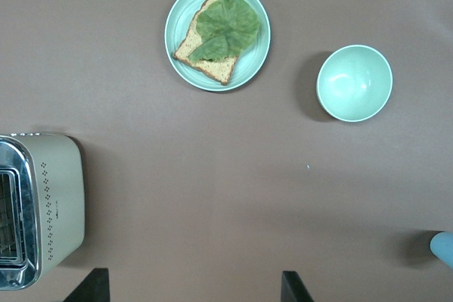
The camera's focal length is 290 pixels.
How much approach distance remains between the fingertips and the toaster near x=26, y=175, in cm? About 28.7 centimeters along the axis.
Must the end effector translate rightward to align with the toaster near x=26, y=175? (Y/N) N.
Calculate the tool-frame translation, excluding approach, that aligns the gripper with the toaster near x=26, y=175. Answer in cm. Move the gripper 27.9 centimeters left and 3.7 centimeters up.
